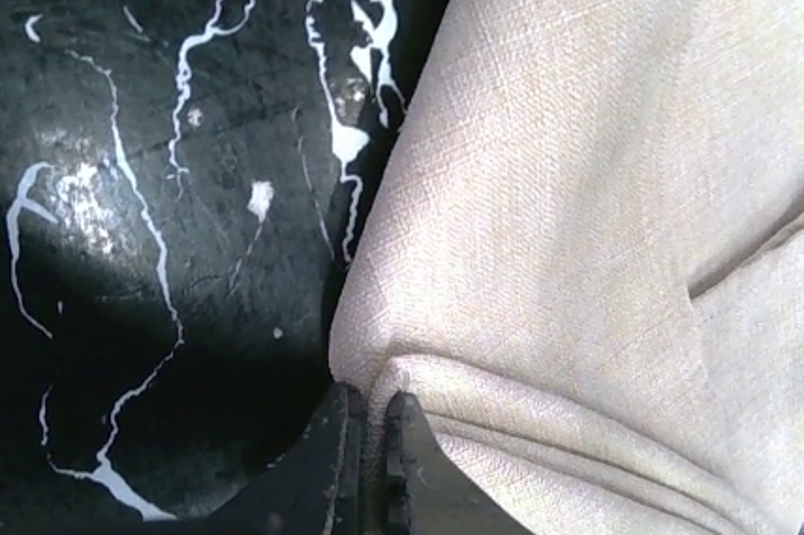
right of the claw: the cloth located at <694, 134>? yep
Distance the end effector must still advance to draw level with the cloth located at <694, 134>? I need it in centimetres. 8.1 centimetres
